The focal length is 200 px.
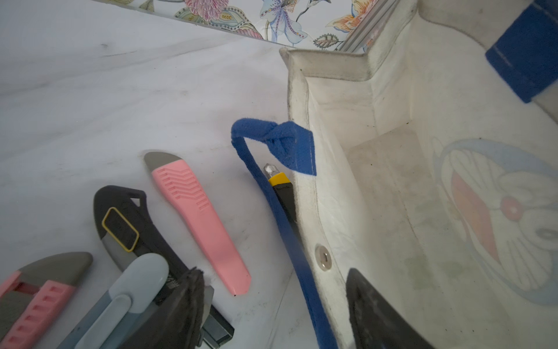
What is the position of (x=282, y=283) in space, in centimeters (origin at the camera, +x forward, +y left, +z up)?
(21.9, -0.7, -11.8)

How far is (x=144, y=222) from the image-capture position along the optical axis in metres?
0.161

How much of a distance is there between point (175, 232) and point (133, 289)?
0.057 metres

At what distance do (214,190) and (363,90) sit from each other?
18.5 centimetres

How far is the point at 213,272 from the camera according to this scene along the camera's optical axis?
18.9 centimetres

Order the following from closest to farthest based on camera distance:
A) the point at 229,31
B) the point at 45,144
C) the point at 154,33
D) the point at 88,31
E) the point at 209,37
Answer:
the point at 45,144 → the point at 88,31 → the point at 154,33 → the point at 209,37 → the point at 229,31

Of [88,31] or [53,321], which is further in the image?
[88,31]

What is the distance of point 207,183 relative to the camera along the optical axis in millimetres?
225

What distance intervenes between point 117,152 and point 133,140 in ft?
0.064

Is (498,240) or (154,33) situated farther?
(154,33)

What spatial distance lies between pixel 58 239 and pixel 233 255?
0.135 metres

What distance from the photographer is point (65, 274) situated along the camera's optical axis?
0.132 m

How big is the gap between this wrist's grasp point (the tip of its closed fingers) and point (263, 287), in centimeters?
13.0

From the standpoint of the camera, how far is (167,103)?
24.3 cm

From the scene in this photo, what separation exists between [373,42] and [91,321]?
10.83 inches

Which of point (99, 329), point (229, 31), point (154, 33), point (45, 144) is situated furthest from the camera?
point (229, 31)

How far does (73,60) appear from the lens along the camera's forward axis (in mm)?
209

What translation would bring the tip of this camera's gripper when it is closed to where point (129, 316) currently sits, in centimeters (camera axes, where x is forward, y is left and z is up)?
(3.4, 9.7, -4.0)

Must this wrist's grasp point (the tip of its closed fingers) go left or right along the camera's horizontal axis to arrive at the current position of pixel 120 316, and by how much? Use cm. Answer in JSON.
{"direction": "left", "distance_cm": 10.0}

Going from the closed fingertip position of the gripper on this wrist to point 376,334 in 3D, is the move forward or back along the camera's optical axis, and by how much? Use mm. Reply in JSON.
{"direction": "back", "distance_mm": 26}

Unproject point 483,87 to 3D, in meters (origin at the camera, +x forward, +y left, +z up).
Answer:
(0.140, -0.149, 0.056)

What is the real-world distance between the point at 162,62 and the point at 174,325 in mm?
299

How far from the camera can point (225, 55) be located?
340 mm

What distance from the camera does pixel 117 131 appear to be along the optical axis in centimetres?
20.1

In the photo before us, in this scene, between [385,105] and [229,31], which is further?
[229,31]

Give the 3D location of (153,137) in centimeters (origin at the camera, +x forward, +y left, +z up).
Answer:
(21.6, 13.5, 3.4)

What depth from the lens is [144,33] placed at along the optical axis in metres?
0.274
